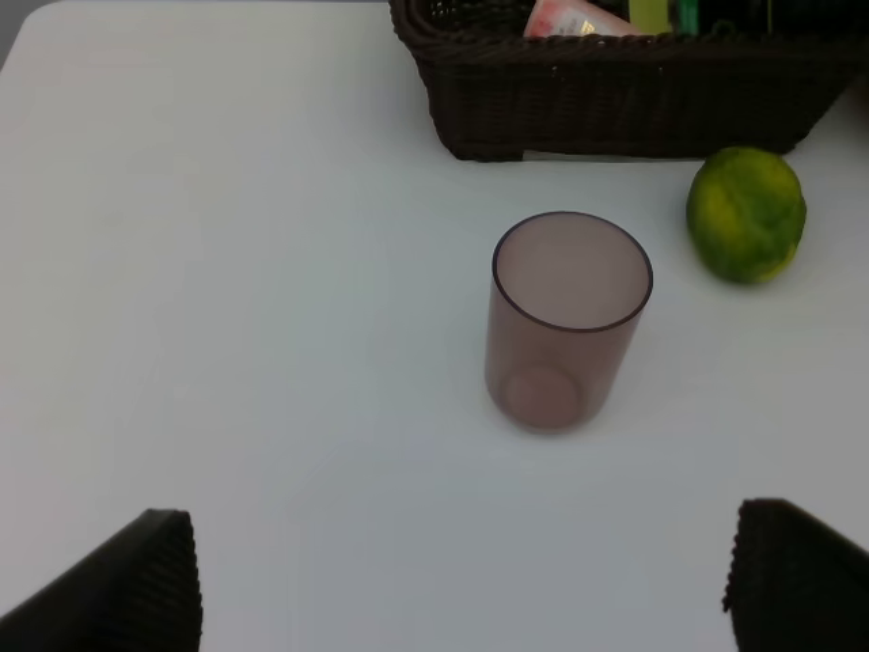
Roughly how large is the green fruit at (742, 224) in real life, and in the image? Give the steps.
Physical span ~ 7.0 cm
Endpoints: (729, 280), (761, 151)
Apparent span = sqrt((761 - 729)**2 + (280 - 151)**2) = 133 px
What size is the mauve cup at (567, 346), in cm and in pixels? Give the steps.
Physical span ~ 10.5 cm
Endpoints: (561, 430), (577, 213)
Apparent span = sqrt((577 - 561)**2 + (430 - 213)**2) = 218 px
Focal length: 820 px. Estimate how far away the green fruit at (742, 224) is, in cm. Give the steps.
Depth = focal length * physical span / apparent span = 820 * 7.0 / 133 = 43.2 cm
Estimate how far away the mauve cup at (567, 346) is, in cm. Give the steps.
Depth = focal length * physical span / apparent span = 820 * 10.5 / 218 = 39.5 cm
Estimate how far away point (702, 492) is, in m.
0.389
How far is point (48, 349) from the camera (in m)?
0.432
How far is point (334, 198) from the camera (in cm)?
50.8
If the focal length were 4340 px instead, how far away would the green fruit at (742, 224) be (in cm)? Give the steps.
Depth = focal length * physical span / apparent span = 4340 * 7.0 / 133 = 228.4 cm
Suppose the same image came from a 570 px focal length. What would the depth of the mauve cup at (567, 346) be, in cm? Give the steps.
Depth = focal length * physical span / apparent span = 570 * 10.5 / 218 = 27.5 cm
